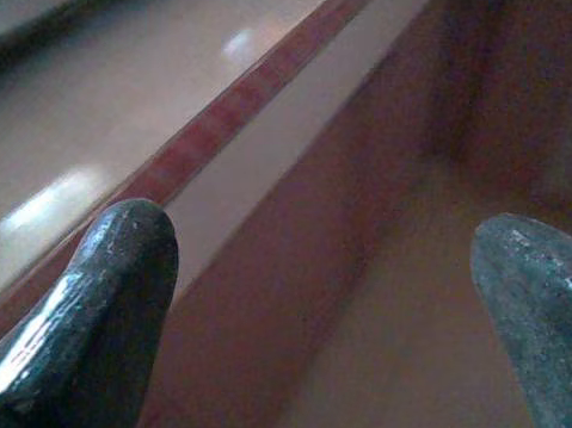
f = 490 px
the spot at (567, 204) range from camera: 89 cm
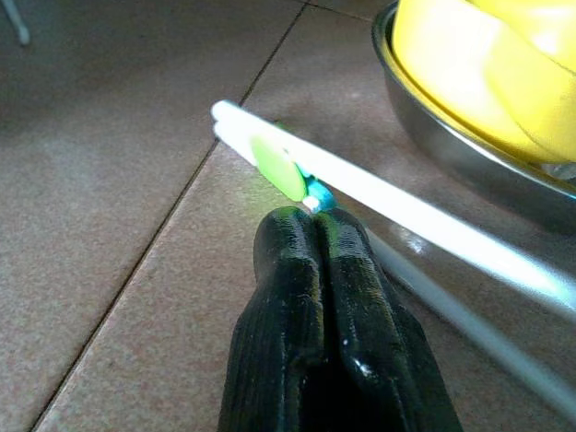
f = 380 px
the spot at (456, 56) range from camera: 12 cm
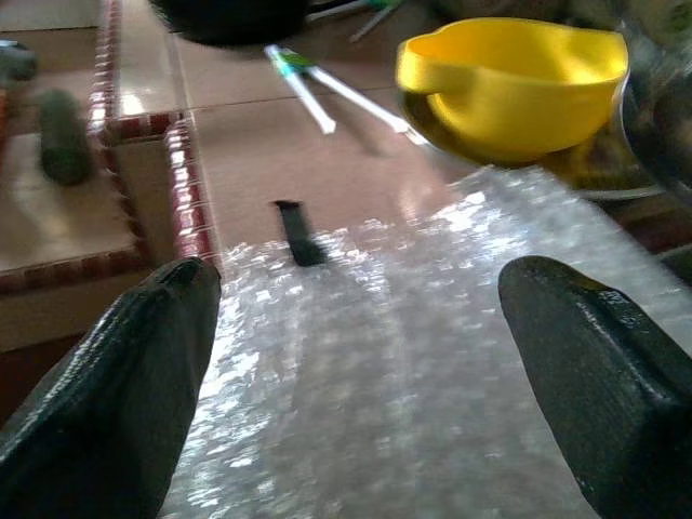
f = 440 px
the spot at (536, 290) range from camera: 8 cm
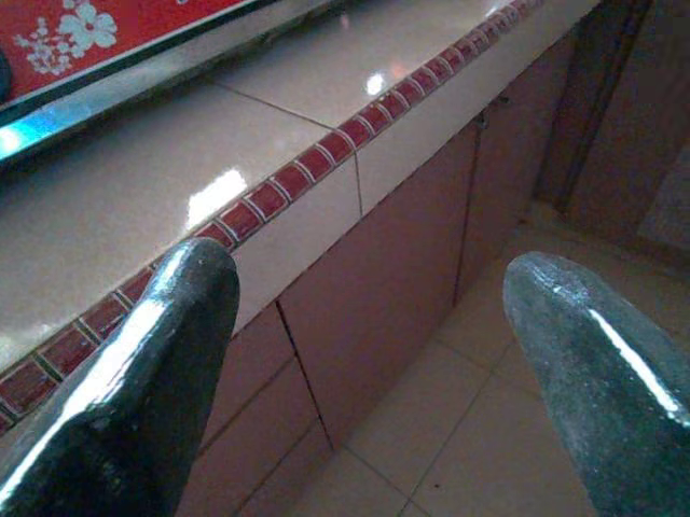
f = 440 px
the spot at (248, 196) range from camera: 24 cm
